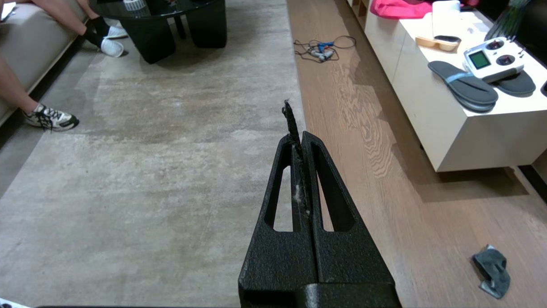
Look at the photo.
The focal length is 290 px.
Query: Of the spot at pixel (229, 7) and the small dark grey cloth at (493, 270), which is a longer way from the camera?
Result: The spot at pixel (229, 7) is deeper.
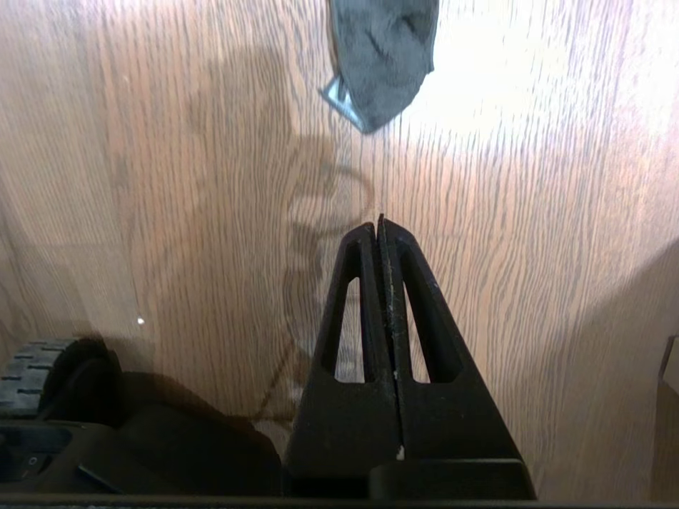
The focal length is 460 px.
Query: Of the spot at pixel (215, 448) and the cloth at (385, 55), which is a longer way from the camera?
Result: The spot at pixel (215, 448) is deeper.
